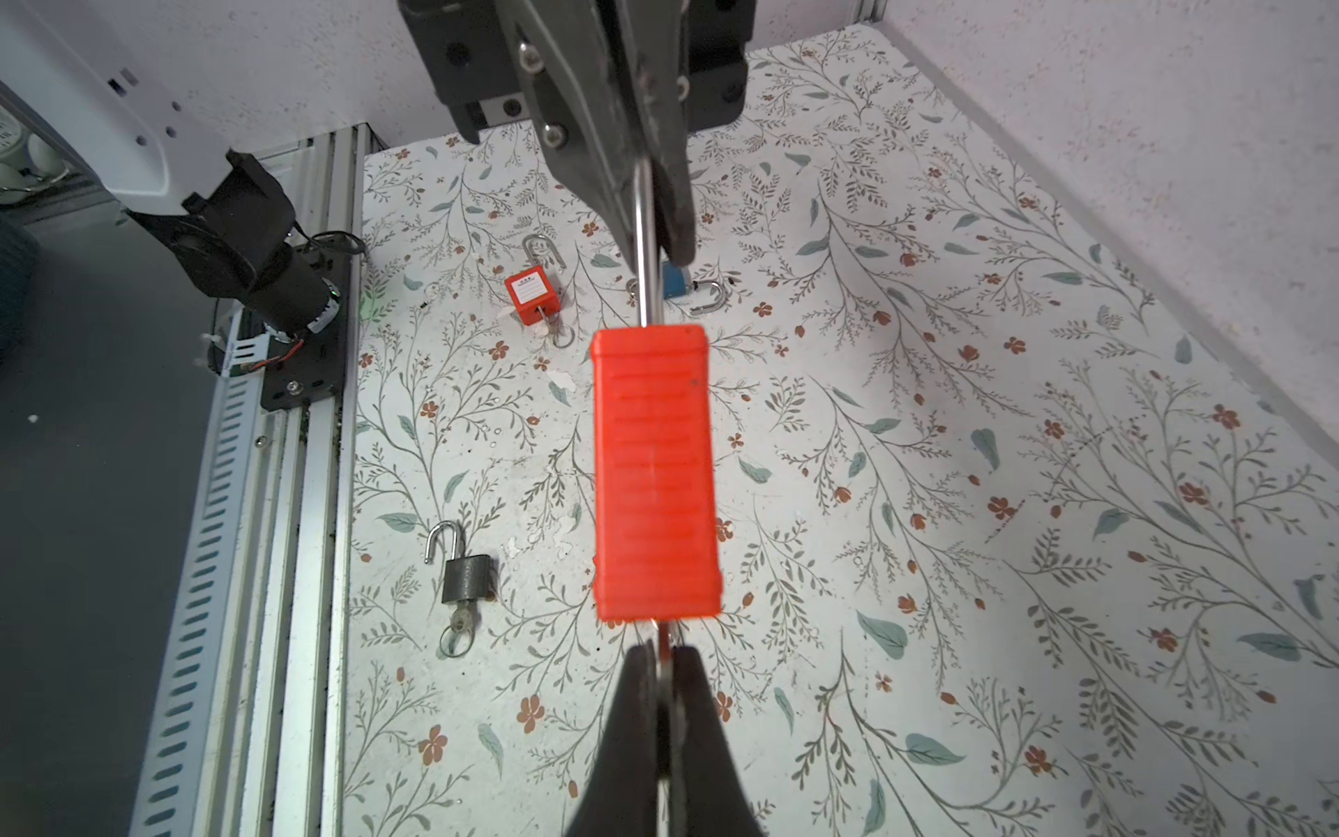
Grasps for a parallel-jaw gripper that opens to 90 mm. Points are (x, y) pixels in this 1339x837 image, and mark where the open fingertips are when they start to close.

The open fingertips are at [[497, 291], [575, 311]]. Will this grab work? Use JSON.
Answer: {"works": true}

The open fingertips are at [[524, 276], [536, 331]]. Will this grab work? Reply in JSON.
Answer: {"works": true}

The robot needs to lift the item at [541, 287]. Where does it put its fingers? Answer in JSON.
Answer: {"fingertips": [[508, 314], [563, 288]]}

